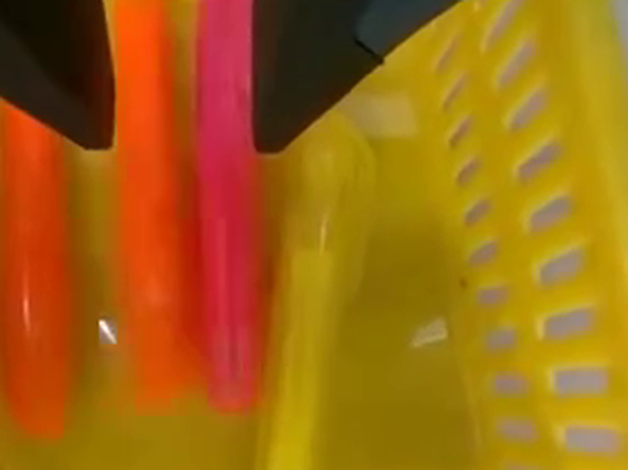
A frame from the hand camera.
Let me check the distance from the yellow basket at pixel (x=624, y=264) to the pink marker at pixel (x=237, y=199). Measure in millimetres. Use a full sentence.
The vector from the yellow basket at pixel (x=624, y=264) to the pink marker at pixel (x=237, y=199) has a length of 66 mm.
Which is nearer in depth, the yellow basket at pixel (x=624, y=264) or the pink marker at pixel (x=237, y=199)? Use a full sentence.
Out of the yellow basket at pixel (x=624, y=264) and the pink marker at pixel (x=237, y=199), closest to the camera is the yellow basket.
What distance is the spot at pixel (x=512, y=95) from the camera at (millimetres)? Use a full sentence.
The range from the camera to the spot at pixel (x=512, y=95) is 101 mm.
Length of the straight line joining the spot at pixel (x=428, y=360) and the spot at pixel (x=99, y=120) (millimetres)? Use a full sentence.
The distance separating the spot at pixel (x=428, y=360) and the spot at pixel (x=99, y=120) is roughly 69 mm.
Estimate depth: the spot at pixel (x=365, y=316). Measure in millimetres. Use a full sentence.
The camera depth at the spot at pixel (x=365, y=316) is 130 mm.
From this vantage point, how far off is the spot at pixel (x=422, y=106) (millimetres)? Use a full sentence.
The camera sees the spot at pixel (x=422, y=106) at a depth of 134 mm.
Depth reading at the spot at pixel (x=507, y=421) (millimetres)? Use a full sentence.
The z-distance from the camera to the spot at pixel (x=507, y=421) is 114 mm.
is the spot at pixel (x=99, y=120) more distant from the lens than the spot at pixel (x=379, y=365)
No
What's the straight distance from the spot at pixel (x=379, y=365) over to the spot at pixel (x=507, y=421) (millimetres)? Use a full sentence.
Taking depth into account, the spot at pixel (x=379, y=365) and the spot at pixel (x=507, y=421) are 24 mm apart.
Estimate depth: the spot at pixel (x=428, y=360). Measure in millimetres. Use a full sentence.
From where the picture was taken, the spot at pixel (x=428, y=360) is about 128 mm away.
